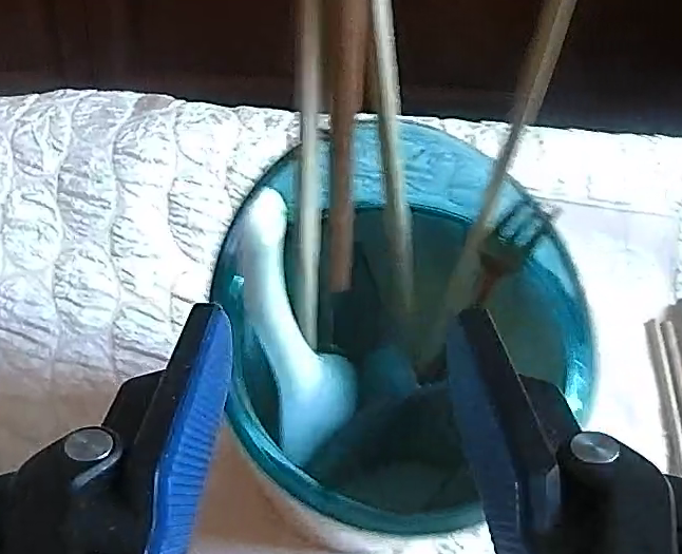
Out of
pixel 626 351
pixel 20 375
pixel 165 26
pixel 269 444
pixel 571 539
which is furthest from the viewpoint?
pixel 165 26

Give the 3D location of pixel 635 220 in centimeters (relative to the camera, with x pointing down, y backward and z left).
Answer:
(-2.8, -34.4, -16.7)

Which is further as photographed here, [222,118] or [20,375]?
[222,118]

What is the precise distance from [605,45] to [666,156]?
719 millimetres

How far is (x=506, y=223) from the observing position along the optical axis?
0.702ft

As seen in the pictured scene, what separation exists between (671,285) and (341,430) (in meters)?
0.242

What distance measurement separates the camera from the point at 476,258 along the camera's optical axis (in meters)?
0.220

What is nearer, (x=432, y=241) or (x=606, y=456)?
(x=606, y=456)

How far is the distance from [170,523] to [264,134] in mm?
263

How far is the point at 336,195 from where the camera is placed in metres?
0.202

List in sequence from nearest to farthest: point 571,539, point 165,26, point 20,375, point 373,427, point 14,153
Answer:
point 571,539
point 373,427
point 20,375
point 14,153
point 165,26

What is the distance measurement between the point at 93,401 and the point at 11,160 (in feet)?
0.409

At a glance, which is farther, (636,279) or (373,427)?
(636,279)

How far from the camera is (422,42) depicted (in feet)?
3.070

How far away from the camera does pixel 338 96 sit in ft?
0.599

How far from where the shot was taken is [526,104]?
189 millimetres

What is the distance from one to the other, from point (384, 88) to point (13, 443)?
0.701 ft

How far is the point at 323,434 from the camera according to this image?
21.1 cm

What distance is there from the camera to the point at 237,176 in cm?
31.0

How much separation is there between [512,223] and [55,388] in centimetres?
20.2

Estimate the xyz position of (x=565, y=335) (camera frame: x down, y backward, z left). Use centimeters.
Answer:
(2.0, -20.4, -7.3)

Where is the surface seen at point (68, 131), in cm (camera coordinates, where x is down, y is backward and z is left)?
(-6.9, -29.9, 13.6)

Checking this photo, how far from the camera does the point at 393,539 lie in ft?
0.561
